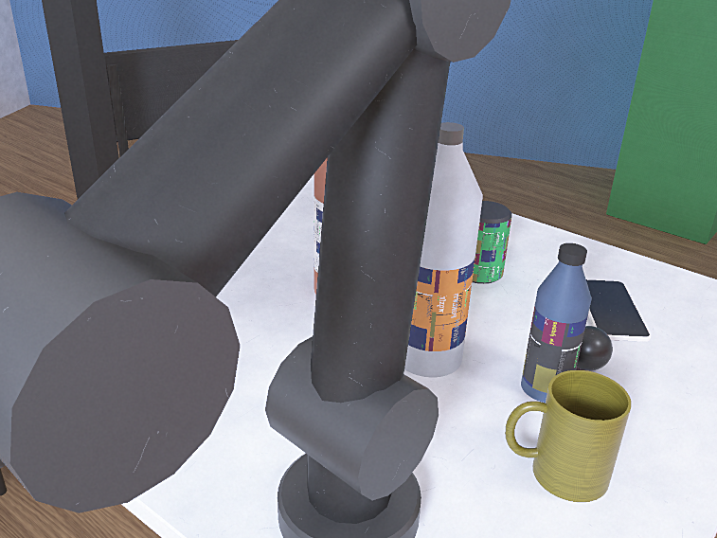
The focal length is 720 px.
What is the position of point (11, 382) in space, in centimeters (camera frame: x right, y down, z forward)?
(-12.4, 4.1, 25.8)

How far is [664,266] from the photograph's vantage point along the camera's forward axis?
1.169 m

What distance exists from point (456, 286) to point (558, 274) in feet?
0.382

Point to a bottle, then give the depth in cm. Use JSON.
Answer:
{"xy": [557, 322], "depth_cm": 81.0}

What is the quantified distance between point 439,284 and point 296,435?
28.7cm

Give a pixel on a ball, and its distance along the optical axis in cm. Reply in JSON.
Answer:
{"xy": [594, 349], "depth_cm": 88.9}

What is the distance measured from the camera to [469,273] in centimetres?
84.7

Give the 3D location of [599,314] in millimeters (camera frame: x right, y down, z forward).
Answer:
(342, 65, 1023)

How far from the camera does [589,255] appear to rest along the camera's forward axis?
3.922 feet

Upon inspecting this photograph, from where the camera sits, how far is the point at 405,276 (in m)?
0.553

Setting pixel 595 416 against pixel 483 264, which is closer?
pixel 595 416

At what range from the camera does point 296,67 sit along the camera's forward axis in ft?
1.232

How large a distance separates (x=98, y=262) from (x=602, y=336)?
2.423 ft

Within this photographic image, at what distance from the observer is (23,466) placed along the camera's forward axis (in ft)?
0.875

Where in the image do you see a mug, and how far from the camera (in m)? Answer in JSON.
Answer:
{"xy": [573, 439], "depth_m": 0.698}

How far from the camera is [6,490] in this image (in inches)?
67.62

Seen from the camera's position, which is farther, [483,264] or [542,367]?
[483,264]

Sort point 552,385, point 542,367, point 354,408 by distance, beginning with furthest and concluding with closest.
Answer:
point 542,367
point 552,385
point 354,408

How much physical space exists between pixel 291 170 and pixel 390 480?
349 millimetres

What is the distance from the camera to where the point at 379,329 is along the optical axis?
563 mm
